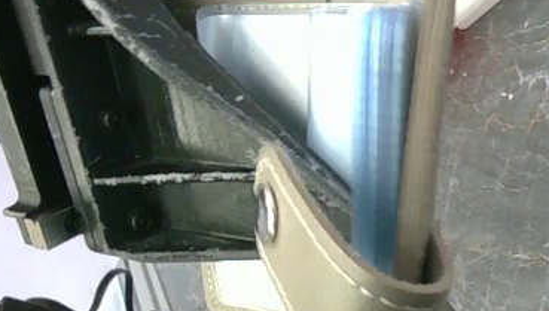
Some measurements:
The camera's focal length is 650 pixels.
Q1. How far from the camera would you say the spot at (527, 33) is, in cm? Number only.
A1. 32.7

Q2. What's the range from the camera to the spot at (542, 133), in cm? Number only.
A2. 28.7

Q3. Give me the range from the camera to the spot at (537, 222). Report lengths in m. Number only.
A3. 0.268

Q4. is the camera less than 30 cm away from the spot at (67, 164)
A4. yes

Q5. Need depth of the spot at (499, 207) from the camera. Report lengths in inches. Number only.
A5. 11.5

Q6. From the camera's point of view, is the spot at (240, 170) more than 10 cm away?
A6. yes

